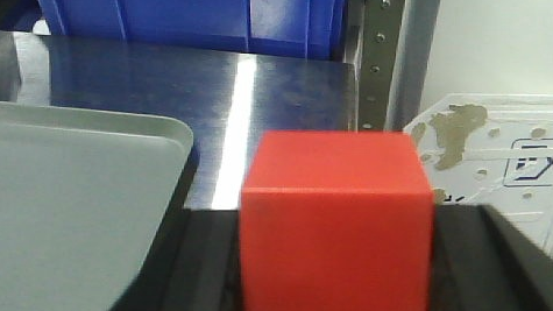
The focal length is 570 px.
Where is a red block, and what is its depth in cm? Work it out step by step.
Pixel: (337, 211)
Edges: (240, 243), (429, 245)
Span in pixels = sqrt((429 - 240)^2 + (245 - 243)^2) = 189 px
Actual span: about 3.3 cm
Depth = focal length * actual span / span in pixels = 570 * 3.3 / 189 = 10.0 cm
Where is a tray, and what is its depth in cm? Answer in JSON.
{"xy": [68, 190], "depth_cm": 42.0}
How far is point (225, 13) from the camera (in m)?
0.59
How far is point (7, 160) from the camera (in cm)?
44.1
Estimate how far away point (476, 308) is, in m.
0.09
